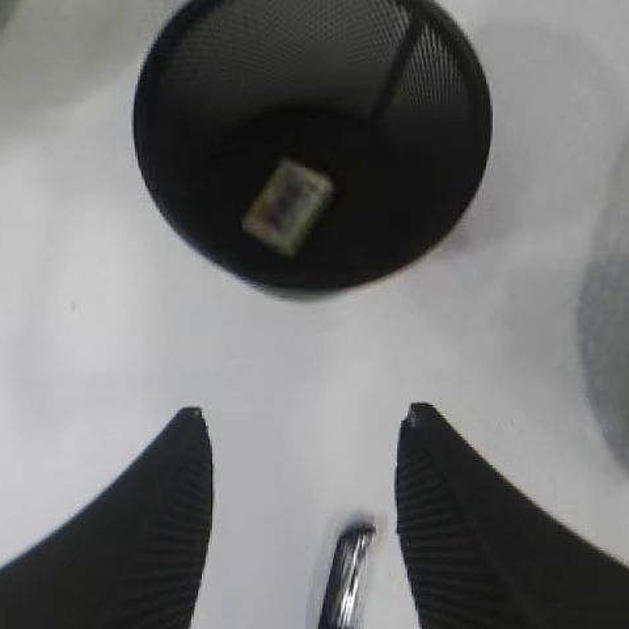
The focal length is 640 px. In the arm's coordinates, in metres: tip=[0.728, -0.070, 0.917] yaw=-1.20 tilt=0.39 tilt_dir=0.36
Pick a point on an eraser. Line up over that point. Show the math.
Eraser: pixel (288, 202)
Going straight down, the gripper lands at: (294, 345)
Gap right in the picture: about -0.002 m
Gap up in the picture: about 0.053 m
Picture right, in the arm's axes = (cos(yaw), sin(yaw)) = (cos(-1.20), sin(-1.20)) = (0.362, -0.932)
Picture up, in the arm's axes = (-sin(yaw), cos(yaw)) = (0.932, 0.362)
Move = gap right * picture right + gap up * picture up = -0.002 * (0.362, -0.932) + 0.053 * (0.932, 0.362) = (0.049, 0.021) m
Goal = tip + move = (0.728, -0.070) + (0.049, 0.021) = (0.777, -0.049) m
Distance to move = sqrt(0.049^2 + 0.021^2) = 0.053 m
Lined up before the move (within 0.02 m)? 0.053 >= 0.02, so no
